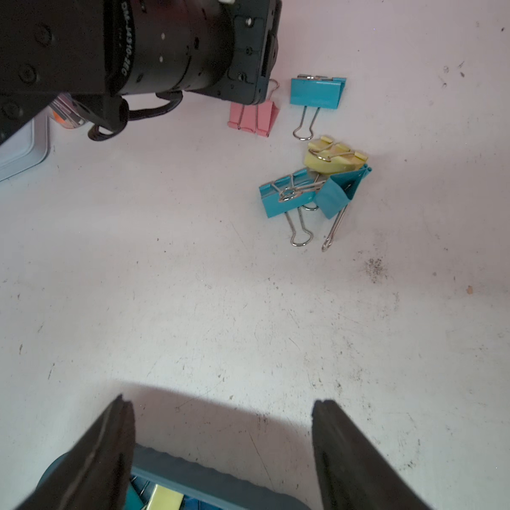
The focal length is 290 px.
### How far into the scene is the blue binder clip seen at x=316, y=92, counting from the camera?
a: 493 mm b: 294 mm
b: 294 mm

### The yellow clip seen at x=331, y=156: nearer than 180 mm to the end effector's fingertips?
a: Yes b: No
b: No

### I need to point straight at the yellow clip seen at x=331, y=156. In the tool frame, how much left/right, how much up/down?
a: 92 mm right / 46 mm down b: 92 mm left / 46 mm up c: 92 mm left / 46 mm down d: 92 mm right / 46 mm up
d: 92 mm right / 46 mm up

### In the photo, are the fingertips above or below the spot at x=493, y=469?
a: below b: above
b: above

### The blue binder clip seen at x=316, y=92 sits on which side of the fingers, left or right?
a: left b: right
b: right

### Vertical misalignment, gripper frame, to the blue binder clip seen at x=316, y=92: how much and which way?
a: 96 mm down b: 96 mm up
b: 96 mm up

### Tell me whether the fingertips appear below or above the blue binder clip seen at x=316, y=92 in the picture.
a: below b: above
a: below

